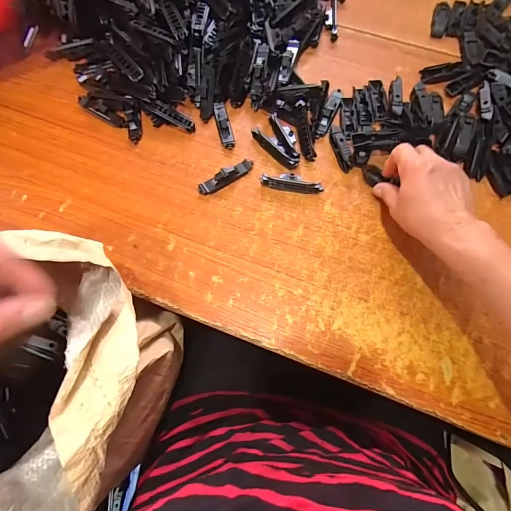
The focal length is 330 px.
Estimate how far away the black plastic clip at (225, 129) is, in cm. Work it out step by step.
Edge pixels: (217, 102), (230, 149)
Physical span ≈ 6.9 cm
Span in pixels = √((230 − 217)² + (149 − 102)²) = 49 px
Depth = focal length × physical span / span in pixels = 330 × 6.9 / 49 = 46.5 cm
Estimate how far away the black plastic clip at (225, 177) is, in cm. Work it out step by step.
Edge pixels: (198, 192), (253, 162)
Physical span ≈ 8.3 cm
Span in pixels = √((253 − 198)² + (192 − 162)²) = 63 px
Depth = focal length × physical span / span in pixels = 330 × 8.3 / 63 = 43.5 cm
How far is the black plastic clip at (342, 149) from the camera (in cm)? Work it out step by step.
Edge pixels: (332, 125), (350, 170)
Physical span ≈ 6.6 cm
Span in pixels = √((350 − 332)² + (170 − 125)²) = 48 px
Depth = focal length × physical span / span in pixels = 330 × 6.6 / 48 = 45.4 cm
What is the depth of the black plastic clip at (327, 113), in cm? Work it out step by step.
Edge pixels: (339, 89), (317, 138)
Physical span ≈ 7.5 cm
Span in pixels = √((339 − 317)² + (138 − 89)²) = 54 px
Depth = focal length × physical span / span in pixels = 330 × 7.5 / 54 = 45.8 cm
